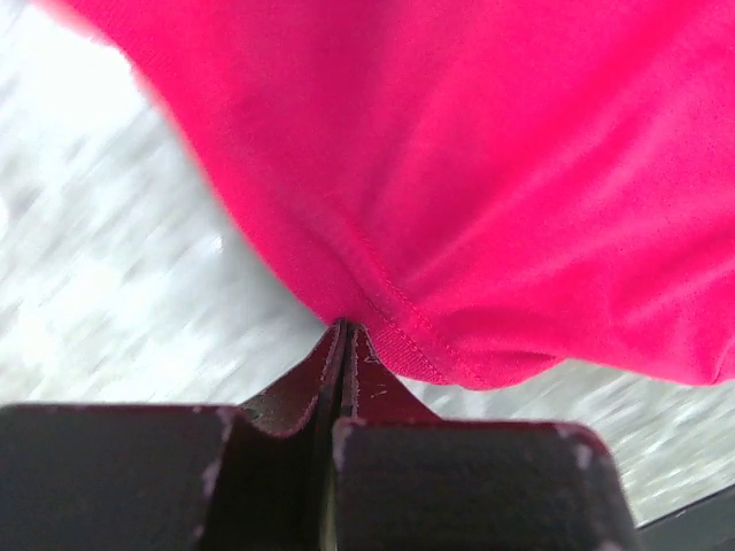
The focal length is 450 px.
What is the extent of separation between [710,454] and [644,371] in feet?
0.42

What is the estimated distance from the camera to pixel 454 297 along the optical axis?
14.5cm

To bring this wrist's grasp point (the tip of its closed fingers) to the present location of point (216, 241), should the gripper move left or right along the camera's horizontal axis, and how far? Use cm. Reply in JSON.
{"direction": "left", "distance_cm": 3.6}

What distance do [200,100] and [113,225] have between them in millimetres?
42

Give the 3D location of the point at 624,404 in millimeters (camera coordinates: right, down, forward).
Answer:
(120, 58, 206)

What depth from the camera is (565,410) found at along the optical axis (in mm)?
201

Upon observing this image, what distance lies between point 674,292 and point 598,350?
32 millimetres

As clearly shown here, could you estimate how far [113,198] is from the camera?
0.11 metres

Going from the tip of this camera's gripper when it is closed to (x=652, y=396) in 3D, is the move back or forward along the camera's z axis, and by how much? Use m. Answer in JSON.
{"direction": "forward", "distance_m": 0.057}

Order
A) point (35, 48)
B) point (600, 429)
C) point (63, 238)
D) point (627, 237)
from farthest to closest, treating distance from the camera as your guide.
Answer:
point (600, 429) > point (627, 237) > point (63, 238) > point (35, 48)

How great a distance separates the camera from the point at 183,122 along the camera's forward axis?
10.5 centimetres

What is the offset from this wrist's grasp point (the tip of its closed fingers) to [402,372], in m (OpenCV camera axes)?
(0.019, 0.016, 0.011)

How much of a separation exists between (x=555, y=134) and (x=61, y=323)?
15.2 cm

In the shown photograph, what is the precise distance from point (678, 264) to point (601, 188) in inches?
1.84

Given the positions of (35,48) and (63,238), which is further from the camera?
(63,238)

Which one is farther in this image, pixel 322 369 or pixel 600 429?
pixel 600 429

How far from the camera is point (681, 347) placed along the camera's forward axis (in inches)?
6.67

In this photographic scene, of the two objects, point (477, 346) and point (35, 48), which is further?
point (477, 346)

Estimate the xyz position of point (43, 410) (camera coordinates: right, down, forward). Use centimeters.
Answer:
(-2.5, 1.0, 3.4)

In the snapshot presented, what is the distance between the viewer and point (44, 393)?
14.7 centimetres

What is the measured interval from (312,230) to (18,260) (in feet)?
0.26

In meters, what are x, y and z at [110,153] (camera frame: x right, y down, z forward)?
(-0.062, -0.030, 0.108)

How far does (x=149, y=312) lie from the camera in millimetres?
136

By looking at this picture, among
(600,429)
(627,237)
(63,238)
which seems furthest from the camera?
(600,429)

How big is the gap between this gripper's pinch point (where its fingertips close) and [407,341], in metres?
0.02

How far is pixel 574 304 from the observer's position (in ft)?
0.51

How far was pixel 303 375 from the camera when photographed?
9.6cm
